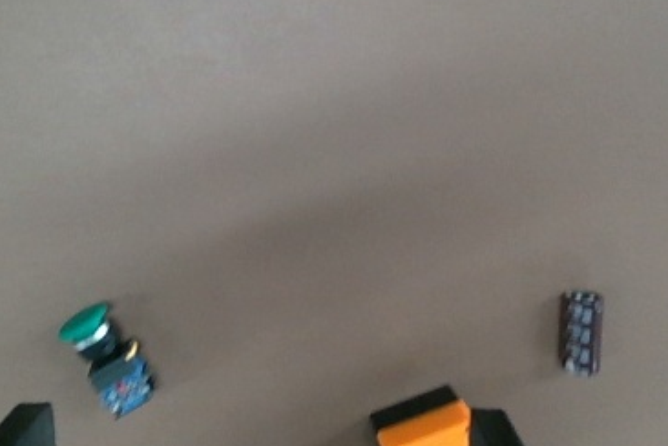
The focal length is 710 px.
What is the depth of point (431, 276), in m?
0.562
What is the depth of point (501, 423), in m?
0.138
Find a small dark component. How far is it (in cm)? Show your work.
Location: (579, 329)
Edges: (577, 375), (583, 291)
Size in the image = √((583 − 577)² + (375 − 291)²) = 84 px
Real size ≈ 6.8 cm
Depth = focal length × real size ÷ size in the image = 710 × 6.8 ÷ 84 = 57.5 cm
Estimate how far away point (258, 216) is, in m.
0.539
